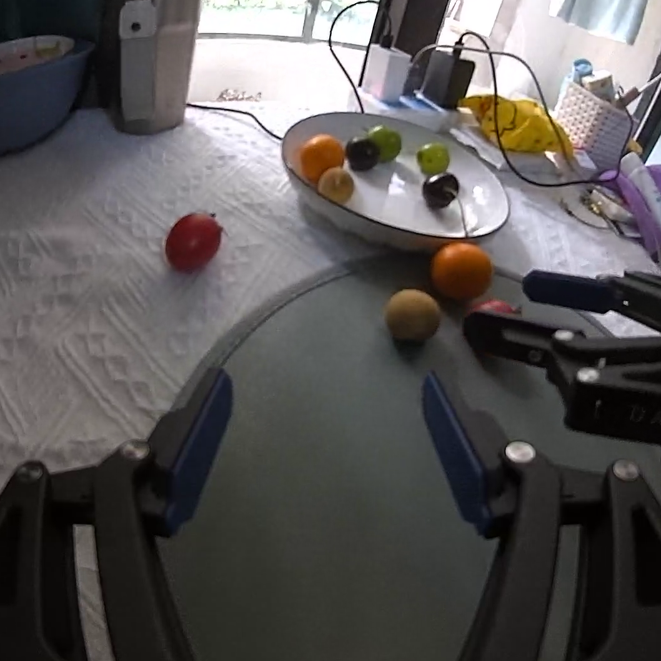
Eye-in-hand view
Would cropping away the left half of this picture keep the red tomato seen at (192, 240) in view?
no

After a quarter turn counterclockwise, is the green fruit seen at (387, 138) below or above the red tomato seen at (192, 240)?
above

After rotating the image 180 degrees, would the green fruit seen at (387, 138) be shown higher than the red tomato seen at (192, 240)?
no

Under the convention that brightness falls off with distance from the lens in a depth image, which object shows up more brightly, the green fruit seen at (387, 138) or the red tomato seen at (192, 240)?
the red tomato

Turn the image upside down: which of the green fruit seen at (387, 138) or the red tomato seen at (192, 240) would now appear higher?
the red tomato

